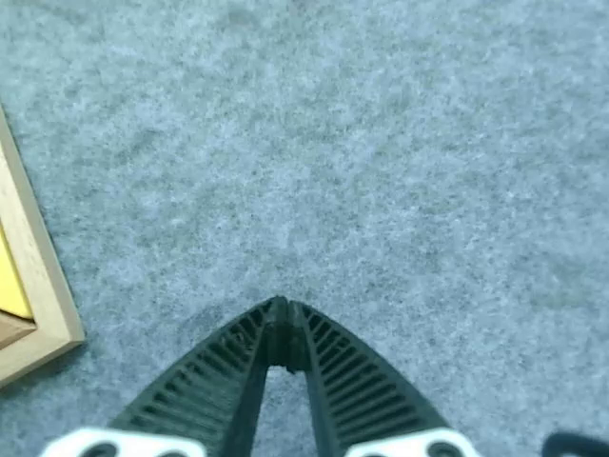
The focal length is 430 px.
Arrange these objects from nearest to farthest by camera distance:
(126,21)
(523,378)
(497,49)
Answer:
(523,378), (497,49), (126,21)

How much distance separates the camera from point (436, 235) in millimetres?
140

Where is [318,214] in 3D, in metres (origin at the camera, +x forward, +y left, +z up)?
(0.146, -0.001, 0.005)

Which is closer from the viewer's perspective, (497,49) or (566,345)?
(566,345)

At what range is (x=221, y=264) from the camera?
0.480 feet

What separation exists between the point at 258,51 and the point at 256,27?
10 millimetres

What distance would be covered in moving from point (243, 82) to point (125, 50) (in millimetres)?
51

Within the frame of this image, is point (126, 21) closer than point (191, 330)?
No

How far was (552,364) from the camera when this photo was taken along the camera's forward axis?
128 mm

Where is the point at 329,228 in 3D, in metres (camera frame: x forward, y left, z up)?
(0.144, -0.005, 0.000)

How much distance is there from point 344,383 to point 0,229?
5.19 inches

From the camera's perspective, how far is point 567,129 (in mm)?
141

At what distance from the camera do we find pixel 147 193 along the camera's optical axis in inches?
6.08

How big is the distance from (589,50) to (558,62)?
11 millimetres

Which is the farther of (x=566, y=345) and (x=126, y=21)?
(x=126, y=21)

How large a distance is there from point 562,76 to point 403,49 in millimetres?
54

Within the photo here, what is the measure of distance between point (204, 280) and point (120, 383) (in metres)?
0.043

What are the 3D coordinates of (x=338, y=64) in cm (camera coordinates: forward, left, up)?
(15.6, -0.9, 6.0)

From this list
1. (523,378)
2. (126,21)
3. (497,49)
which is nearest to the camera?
(523,378)

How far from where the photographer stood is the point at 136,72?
0.542ft

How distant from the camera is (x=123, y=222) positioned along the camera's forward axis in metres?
0.153

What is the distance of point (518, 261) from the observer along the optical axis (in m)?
0.135

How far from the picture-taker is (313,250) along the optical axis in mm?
144
